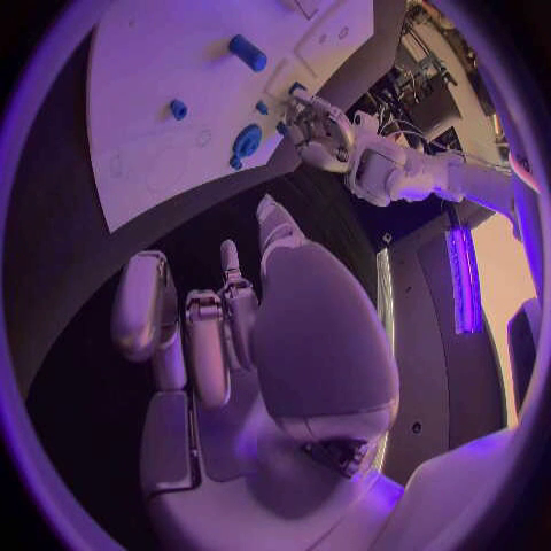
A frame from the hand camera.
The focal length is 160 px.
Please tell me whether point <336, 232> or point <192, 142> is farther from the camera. Point <336, 232>
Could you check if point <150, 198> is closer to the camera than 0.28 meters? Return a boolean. True
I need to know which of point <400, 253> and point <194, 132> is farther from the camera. Point <400, 253>
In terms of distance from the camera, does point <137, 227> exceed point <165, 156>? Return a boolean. True
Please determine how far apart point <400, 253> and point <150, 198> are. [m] 3.053 meters
